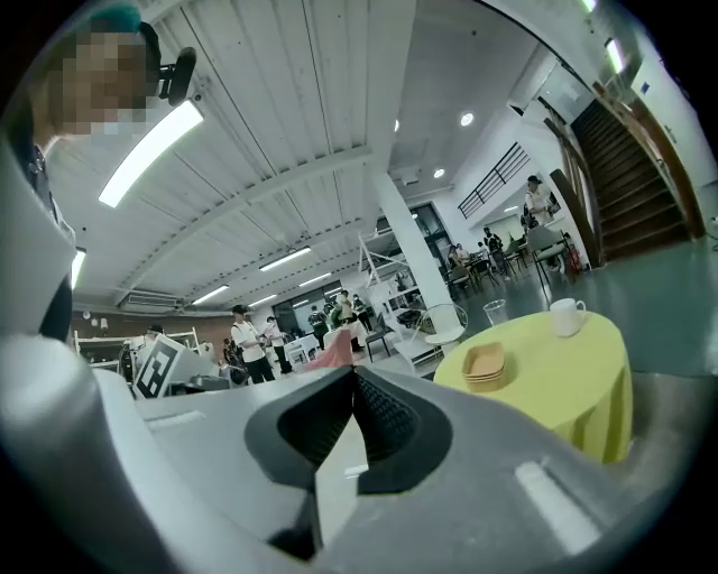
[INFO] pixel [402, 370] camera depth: 2.16 metres.
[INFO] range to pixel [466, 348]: 0.61 metres.
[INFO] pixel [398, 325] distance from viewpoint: 2.12 metres.
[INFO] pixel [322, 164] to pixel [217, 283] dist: 3.89 metres.
